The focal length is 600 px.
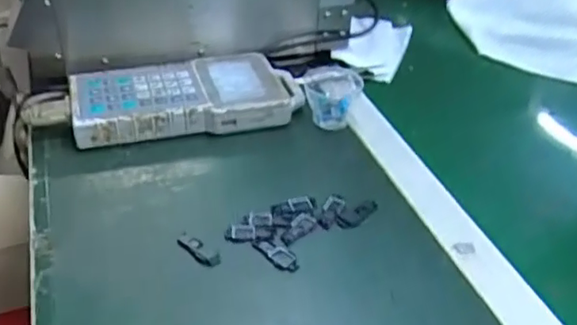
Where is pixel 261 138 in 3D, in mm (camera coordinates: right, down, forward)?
(-26, -23, 585)

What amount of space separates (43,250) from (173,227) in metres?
0.097

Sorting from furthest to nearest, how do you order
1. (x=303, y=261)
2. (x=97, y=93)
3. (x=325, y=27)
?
1. (x=325, y=27)
2. (x=97, y=93)
3. (x=303, y=261)

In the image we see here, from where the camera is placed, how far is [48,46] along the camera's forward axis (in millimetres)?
671

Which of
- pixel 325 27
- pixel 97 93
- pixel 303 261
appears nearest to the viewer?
pixel 303 261

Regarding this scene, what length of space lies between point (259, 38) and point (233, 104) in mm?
149

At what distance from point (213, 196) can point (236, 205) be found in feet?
0.074

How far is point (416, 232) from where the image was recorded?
488 mm

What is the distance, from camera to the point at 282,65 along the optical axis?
0.696 m

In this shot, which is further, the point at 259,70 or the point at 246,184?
the point at 259,70

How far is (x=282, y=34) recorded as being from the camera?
0.696 metres

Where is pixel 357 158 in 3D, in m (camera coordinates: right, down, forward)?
(0.064, -0.003, 0.556)

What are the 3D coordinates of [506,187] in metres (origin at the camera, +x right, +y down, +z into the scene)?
(0.211, 0.024, 0.587)

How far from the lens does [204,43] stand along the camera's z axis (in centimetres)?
68.6

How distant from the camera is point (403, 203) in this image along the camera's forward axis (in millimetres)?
514

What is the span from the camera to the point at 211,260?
0.451 metres

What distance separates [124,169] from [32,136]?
0.102 metres

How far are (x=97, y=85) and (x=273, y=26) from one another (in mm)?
210

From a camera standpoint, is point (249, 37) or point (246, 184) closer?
point (246, 184)

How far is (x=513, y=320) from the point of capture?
1.349 feet

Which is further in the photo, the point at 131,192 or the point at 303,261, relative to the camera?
the point at 131,192

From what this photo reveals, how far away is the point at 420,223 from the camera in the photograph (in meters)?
0.496

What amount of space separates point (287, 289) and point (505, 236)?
0.784 feet
